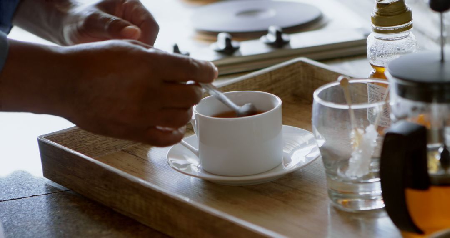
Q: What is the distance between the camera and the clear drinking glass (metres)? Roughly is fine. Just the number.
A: 0.73
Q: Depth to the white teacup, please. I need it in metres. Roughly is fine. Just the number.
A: 0.79
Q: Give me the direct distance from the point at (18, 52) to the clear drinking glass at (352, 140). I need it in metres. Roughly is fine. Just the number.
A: 0.29
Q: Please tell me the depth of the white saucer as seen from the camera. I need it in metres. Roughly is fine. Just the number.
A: 0.84
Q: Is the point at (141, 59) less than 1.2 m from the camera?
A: yep
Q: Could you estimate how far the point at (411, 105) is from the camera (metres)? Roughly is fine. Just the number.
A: 0.67
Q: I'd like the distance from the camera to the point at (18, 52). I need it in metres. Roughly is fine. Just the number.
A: 0.73
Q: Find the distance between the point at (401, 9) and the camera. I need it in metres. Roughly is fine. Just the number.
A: 0.79
